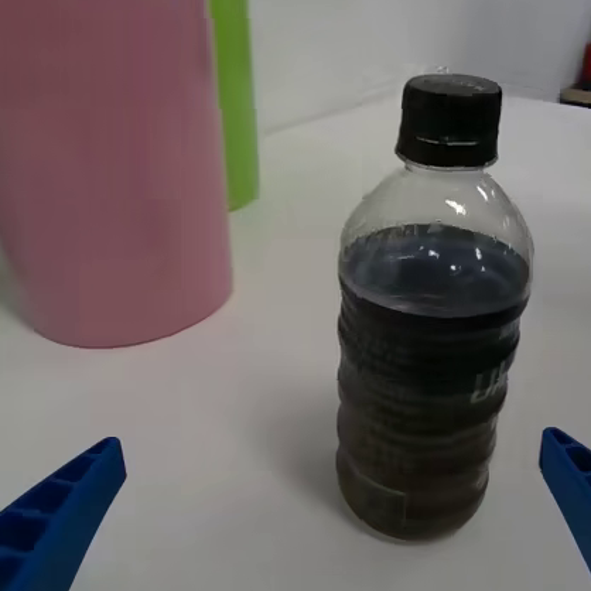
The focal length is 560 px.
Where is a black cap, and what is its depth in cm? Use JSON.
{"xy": [437, 118], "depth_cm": 16.0}
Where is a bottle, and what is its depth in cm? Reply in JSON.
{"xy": [434, 284], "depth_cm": 17.2}
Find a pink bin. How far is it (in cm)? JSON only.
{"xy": [112, 168], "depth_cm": 30.0}
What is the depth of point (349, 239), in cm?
19.3
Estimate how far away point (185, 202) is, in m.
0.339
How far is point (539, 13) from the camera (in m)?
1.233
